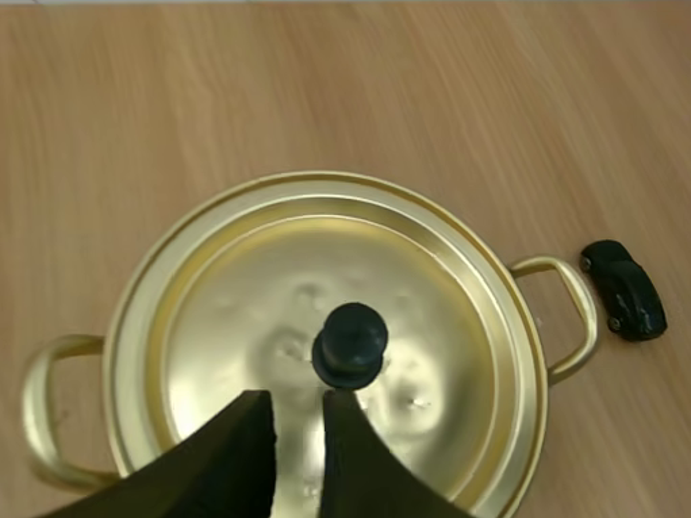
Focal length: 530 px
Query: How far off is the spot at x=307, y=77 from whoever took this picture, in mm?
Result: Its depth is about 365 mm.
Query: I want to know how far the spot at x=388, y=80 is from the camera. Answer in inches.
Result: About 14.9 in.
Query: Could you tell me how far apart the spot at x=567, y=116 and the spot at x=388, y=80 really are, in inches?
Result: Somewhere around 5.5 in.
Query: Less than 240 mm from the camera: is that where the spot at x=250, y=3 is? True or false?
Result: False.
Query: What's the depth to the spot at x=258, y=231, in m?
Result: 0.225 m.
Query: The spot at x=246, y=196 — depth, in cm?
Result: It's 22.5 cm away.
